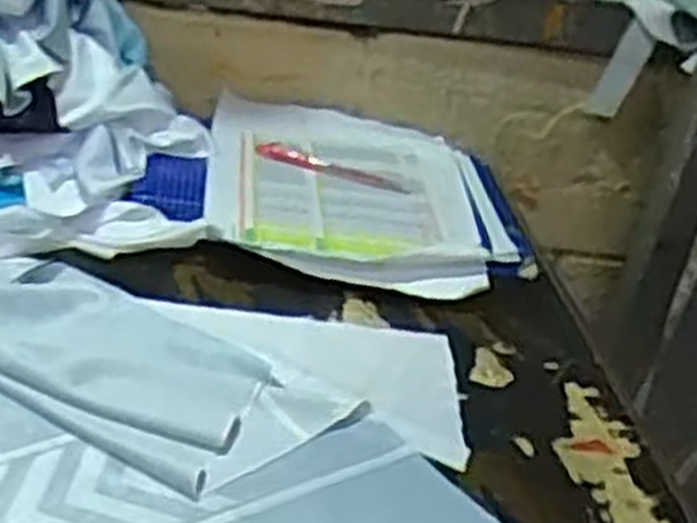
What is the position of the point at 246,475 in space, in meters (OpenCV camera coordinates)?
(-0.058, 0.118, 0.568)

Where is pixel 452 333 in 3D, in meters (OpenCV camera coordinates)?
(0.069, 0.049, 0.738)

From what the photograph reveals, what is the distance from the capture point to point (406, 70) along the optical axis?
3.234 feet

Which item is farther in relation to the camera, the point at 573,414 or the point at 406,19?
the point at 406,19

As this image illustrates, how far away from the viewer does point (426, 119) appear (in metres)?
1.020

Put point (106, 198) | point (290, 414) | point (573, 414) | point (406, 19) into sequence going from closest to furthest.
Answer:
point (290, 414)
point (573, 414)
point (106, 198)
point (406, 19)

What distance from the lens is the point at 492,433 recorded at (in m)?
0.653

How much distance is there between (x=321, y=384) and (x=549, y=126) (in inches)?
18.87

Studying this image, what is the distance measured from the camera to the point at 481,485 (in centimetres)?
60.9

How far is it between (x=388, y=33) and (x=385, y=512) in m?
0.521

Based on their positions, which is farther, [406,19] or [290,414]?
[406,19]

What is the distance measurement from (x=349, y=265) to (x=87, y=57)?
0.927ft

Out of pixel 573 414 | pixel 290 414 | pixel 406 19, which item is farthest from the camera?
pixel 406 19

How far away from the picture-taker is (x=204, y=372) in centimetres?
63.1

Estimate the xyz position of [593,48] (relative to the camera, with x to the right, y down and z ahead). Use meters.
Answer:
(0.223, -0.200, 0.994)

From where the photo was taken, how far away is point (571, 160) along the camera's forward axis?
3.448ft

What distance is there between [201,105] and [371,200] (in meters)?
0.219

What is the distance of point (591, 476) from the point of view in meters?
0.637

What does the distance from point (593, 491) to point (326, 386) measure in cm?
16.1

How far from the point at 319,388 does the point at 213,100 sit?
0.418m

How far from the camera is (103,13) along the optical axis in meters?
0.895

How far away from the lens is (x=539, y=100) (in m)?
1.012
